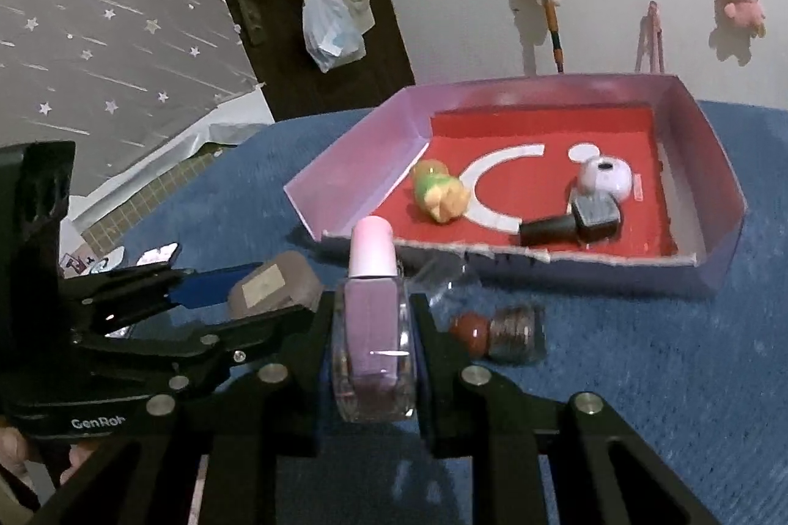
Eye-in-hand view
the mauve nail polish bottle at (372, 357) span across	0.02 m
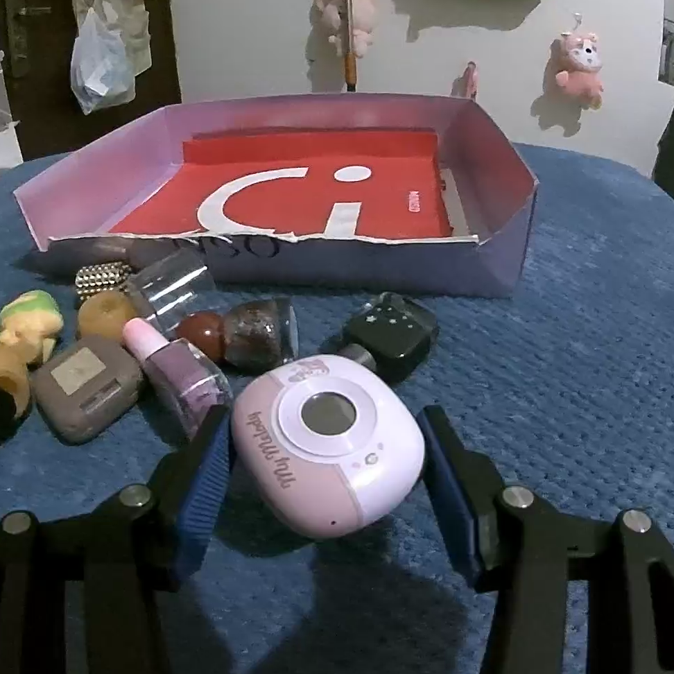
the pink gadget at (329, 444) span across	0.04 m
